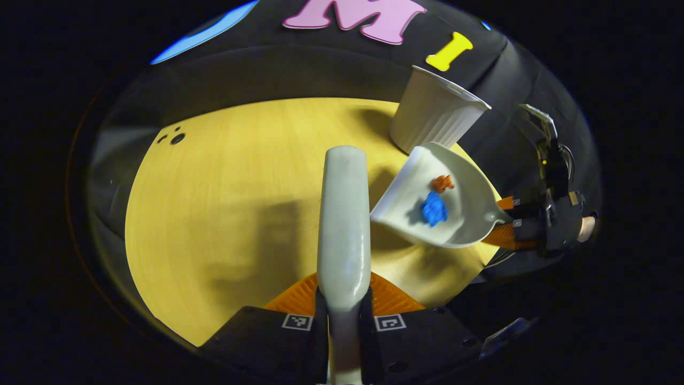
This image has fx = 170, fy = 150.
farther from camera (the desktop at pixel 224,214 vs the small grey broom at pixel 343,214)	The desktop
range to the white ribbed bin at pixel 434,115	26.3 cm
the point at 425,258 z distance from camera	24.7 cm
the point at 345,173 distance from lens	13.9 cm
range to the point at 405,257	24.2 cm
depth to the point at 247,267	18.6 cm
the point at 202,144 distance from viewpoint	24.9 cm
